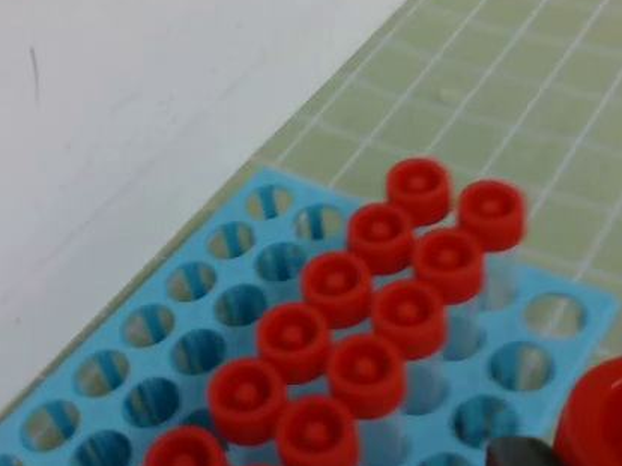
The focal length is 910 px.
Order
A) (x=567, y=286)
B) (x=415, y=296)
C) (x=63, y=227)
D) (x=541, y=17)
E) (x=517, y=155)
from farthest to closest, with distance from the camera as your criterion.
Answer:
(x=541, y=17), (x=517, y=155), (x=63, y=227), (x=567, y=286), (x=415, y=296)

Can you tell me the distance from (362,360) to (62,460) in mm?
146

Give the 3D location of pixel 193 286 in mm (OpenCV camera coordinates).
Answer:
(-60, 27, 463)

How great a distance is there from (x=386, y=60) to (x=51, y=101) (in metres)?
0.275

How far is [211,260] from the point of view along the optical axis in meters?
0.454

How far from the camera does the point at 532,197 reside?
20.57 inches

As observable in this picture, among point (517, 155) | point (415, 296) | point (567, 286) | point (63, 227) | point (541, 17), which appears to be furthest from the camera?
point (541, 17)

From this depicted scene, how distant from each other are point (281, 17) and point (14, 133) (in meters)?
0.202

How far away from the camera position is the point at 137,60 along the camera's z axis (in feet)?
1.551

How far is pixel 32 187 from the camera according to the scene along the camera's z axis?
0.440 metres

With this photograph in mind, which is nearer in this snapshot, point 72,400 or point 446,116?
point 72,400

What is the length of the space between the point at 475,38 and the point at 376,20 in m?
0.071

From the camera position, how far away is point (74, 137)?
17.84 inches

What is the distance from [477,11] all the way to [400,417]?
0.412 meters

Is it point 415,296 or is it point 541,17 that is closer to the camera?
point 415,296

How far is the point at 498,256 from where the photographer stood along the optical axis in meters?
0.375

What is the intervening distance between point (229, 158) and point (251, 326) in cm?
16.9

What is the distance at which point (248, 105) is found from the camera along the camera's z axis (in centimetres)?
56.2

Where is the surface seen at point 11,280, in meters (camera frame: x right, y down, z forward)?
(-0.146, 0.023, 0.447)

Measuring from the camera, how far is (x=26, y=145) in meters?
0.430

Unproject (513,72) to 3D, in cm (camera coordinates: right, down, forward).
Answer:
(13.3, -10.5, 61.0)

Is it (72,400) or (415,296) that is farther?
(72,400)

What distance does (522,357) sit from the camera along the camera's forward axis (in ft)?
1.281
